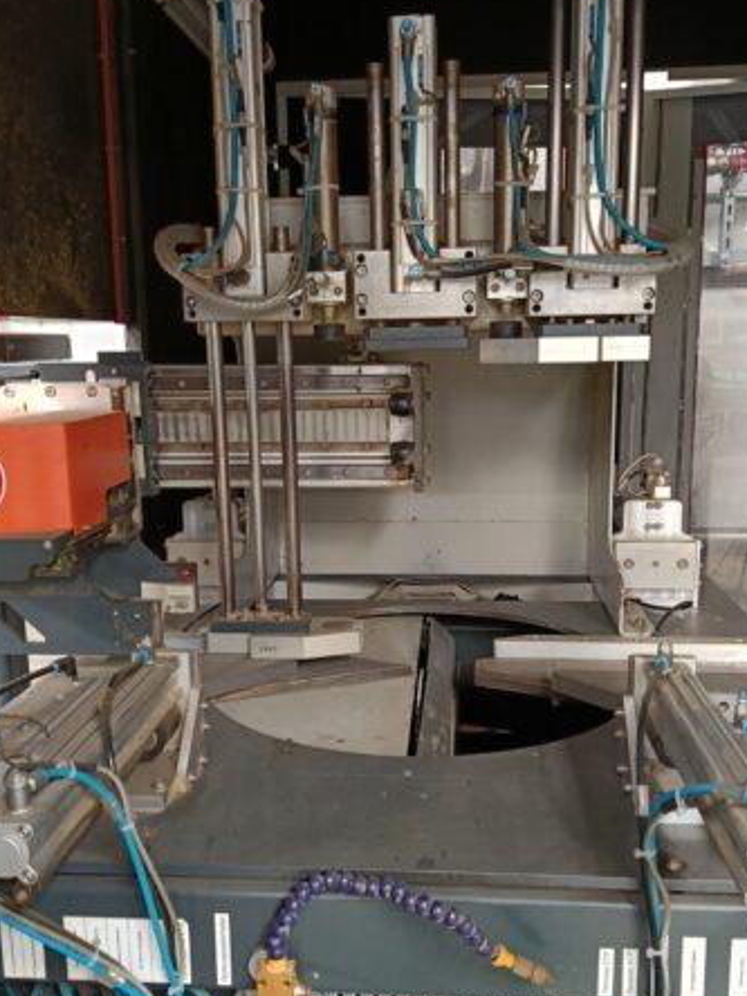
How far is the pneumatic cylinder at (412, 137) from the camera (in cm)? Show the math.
Opposite edges: (412, 14), (412, 290)
Real size ≈ 33.4 cm
Size in pixels = 290 − 14 = 276 px
Focal length ≈ 930 px
Depth = focal length × real size ÷ size in pixels = 930 × 33.4 ÷ 276 = 112.5 cm
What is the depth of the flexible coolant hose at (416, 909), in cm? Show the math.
Opposite edges: (262, 945), (550, 973)
Real size ≈ 28.6 cm
Size in pixels = √((550 − 262)² + (973 − 945)²) = 289 px
Depth = focal length × real size ÷ size in pixels = 930 × 28.6 ÷ 289 = 92.0 cm
